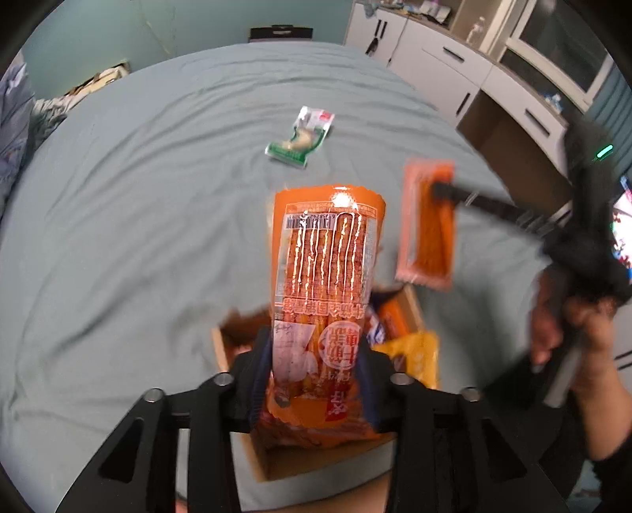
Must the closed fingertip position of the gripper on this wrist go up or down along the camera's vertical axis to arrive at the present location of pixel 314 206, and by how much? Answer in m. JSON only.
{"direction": "up", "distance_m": 0.061}

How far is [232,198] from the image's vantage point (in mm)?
274

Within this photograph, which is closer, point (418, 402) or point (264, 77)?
point (418, 402)

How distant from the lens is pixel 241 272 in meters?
0.239

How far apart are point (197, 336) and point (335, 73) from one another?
0.659 metres

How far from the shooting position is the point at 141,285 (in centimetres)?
21.3

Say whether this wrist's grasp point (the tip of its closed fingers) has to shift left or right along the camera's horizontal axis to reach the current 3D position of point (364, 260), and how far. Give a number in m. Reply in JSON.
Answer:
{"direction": "right", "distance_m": 0.021}

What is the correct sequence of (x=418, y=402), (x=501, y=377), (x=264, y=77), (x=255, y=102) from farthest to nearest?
(x=264, y=77) → (x=255, y=102) → (x=501, y=377) → (x=418, y=402)

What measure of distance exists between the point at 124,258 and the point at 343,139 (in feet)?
1.185

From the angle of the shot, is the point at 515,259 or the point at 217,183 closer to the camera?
the point at 217,183

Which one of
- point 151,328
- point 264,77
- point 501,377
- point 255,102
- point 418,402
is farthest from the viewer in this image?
point 264,77

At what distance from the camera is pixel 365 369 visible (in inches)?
3.39

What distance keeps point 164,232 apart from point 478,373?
417 millimetres

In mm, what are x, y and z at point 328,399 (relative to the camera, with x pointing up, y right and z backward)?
(-60, 7, -102)

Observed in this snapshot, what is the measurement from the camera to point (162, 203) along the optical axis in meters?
0.257

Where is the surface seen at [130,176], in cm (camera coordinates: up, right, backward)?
(13.8, -27.0, -26.8)

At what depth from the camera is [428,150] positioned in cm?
39.4

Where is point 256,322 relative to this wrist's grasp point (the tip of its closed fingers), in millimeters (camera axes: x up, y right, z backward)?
(-10, -47, -67)

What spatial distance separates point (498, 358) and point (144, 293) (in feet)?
1.446

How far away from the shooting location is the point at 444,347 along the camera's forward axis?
24.5cm

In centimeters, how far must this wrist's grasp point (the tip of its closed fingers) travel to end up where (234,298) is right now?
12.3

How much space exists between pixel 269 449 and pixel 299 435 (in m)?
0.036

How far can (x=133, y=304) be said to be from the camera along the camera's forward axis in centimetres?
20.3

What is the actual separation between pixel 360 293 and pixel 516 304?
0.363 metres

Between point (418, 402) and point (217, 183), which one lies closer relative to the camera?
point (418, 402)

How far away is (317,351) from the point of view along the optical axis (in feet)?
0.331

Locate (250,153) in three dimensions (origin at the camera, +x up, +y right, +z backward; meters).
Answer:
(0.166, -0.089, -0.312)
